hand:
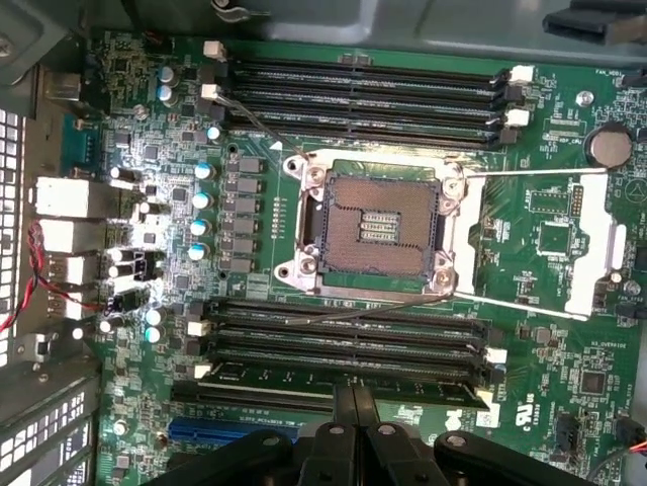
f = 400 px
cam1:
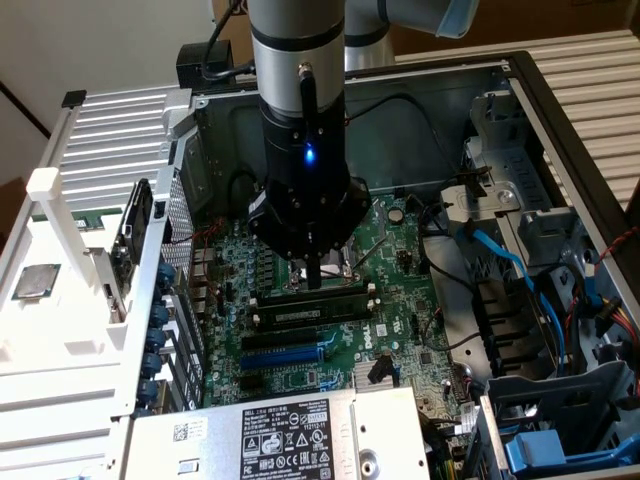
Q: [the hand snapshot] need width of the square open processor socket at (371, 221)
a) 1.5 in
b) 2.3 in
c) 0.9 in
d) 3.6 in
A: b) 2.3 in
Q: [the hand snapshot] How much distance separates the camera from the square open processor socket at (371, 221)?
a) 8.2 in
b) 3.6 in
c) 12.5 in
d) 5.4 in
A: a) 8.2 in
